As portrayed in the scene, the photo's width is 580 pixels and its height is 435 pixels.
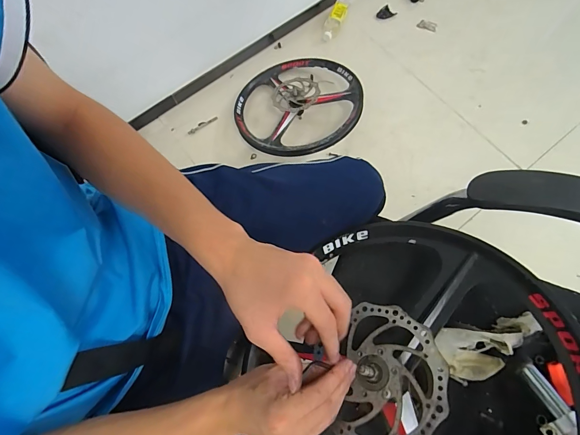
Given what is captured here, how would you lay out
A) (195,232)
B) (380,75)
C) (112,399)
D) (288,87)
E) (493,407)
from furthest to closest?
(380,75), (288,87), (493,407), (112,399), (195,232)

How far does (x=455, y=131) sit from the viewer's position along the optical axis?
1119 millimetres

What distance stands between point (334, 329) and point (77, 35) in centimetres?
98.7

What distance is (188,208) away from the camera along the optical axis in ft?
1.004

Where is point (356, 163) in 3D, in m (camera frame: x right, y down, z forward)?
(0.107, -0.086, 0.526)

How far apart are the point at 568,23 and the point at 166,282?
66.48 inches

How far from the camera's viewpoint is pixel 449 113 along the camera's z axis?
115.2 centimetres

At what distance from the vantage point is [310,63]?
3.781 feet

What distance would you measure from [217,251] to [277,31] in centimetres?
118.8

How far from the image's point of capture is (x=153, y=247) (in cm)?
42.5

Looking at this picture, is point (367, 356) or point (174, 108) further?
point (174, 108)

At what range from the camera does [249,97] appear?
111.8cm

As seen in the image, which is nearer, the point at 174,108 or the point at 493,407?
the point at 493,407

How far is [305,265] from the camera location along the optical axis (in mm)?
273

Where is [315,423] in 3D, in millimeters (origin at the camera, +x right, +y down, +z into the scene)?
(23, 187, 297)

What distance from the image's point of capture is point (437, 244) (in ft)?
1.459

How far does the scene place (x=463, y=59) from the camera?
1.205 meters

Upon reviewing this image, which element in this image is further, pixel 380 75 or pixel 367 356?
pixel 380 75

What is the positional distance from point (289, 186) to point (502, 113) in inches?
40.23

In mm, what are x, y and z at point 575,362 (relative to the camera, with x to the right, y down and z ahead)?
(285, 145, 327)

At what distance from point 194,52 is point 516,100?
1086mm

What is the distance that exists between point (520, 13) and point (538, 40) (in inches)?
5.95

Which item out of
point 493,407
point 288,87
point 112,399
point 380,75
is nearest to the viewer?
point 112,399
